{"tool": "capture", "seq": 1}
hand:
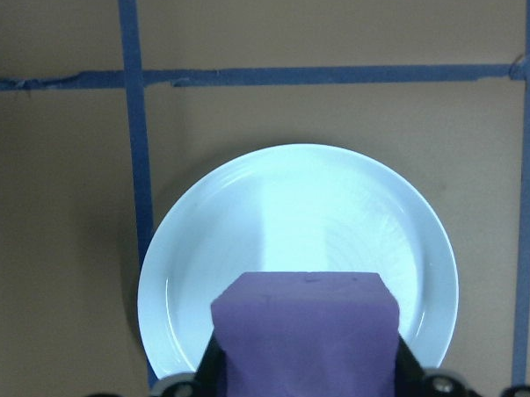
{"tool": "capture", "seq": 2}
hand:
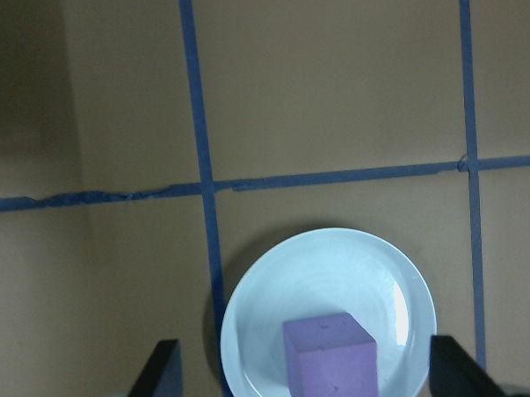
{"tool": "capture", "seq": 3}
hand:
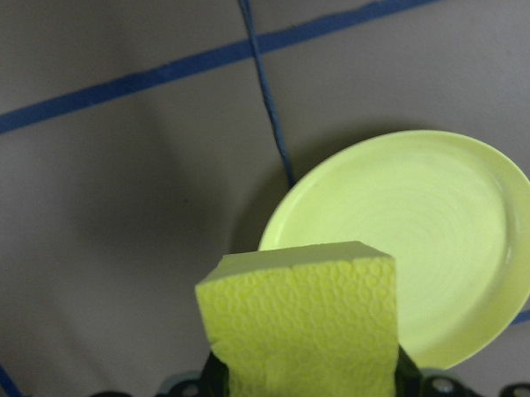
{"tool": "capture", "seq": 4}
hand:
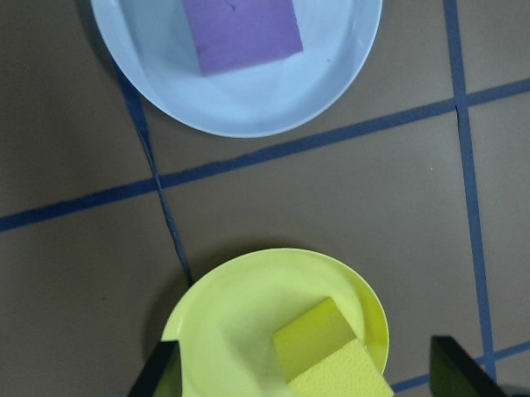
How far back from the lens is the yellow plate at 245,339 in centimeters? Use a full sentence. The camera depth at the yellow plate at 245,339 is 33.8cm.
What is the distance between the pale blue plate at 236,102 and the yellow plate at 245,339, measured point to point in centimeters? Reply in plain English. Straight-line distance, the pale blue plate at 236,102 to the yellow plate at 245,339: 19.2cm.
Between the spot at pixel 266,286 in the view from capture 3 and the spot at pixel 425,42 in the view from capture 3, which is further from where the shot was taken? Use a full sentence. In terms of distance to the camera, between the spot at pixel 425,42 in the view from capture 3 and the spot at pixel 266,286 in the view from capture 3 the larger belongs to the spot at pixel 425,42 in the view from capture 3.
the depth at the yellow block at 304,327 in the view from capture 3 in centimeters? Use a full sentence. The estimated depth of the yellow block at 304,327 in the view from capture 3 from the camera is 12.7cm.
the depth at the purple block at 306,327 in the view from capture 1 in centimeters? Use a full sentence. The range from the camera to the purple block at 306,327 in the view from capture 1 is 13.1cm.
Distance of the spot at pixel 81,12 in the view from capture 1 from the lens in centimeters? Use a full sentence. Along the camera's viewing axis, the spot at pixel 81,12 in the view from capture 1 is 22.4cm out.
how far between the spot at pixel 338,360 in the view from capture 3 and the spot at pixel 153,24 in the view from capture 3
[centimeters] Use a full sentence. As the crow flies, the spot at pixel 338,360 in the view from capture 3 to the spot at pixel 153,24 in the view from capture 3 is 19.0cm.
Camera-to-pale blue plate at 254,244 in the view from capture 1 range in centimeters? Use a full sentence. Measured from the camera, the pale blue plate at 254,244 in the view from capture 1 is 24.2cm away.
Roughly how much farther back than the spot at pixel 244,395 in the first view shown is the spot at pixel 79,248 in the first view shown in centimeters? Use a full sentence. The depth gap between the spot at pixel 244,395 in the first view shown and the farther spot at pixel 79,248 in the first view shown is 10.5cm.
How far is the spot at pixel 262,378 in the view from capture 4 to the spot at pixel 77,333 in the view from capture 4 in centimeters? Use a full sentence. Measured point to point, the spot at pixel 262,378 in the view from capture 4 and the spot at pixel 77,333 in the view from capture 4 are 15.5cm apart.
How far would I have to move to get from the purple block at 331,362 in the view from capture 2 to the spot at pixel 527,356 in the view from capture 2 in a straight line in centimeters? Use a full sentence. The segment joining the purple block at 331,362 in the view from capture 2 and the spot at pixel 527,356 in the view from capture 2 has a length of 22.9cm.
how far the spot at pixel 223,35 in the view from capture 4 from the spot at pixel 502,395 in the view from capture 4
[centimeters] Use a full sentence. distance from the spot at pixel 223,35 in the view from capture 4 to the spot at pixel 502,395 in the view from capture 4 is roughly 20.3cm
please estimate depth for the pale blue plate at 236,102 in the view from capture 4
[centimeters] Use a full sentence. The camera sees the pale blue plate at 236,102 in the view from capture 4 at a depth of 29.0cm.
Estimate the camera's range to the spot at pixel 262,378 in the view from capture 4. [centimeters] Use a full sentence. The distance from the camera to the spot at pixel 262,378 in the view from capture 4 is 34.8cm.
